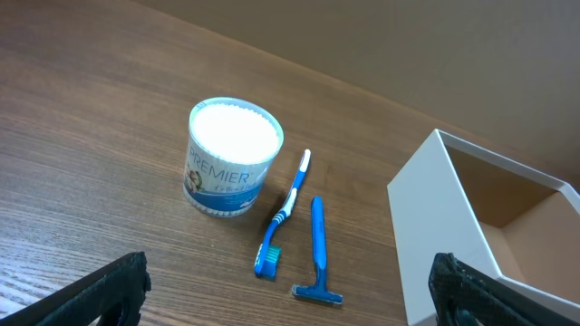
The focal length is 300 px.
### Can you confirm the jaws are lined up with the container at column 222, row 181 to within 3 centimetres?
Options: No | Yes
No

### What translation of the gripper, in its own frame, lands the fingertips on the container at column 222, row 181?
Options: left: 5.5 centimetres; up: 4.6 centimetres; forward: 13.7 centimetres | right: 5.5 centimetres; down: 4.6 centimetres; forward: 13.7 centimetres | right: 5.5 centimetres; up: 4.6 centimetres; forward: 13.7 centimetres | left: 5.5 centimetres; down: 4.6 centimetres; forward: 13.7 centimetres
left: 5.5 centimetres; down: 4.6 centimetres; forward: 13.7 centimetres

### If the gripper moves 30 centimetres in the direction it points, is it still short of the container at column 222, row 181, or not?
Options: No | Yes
No

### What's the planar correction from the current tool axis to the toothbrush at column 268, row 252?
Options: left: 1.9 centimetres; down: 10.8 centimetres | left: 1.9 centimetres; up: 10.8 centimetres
left: 1.9 centimetres; down: 10.8 centimetres

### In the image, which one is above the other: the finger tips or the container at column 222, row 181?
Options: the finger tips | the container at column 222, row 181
the container at column 222, row 181

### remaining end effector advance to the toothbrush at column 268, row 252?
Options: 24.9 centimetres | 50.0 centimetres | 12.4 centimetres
12.4 centimetres

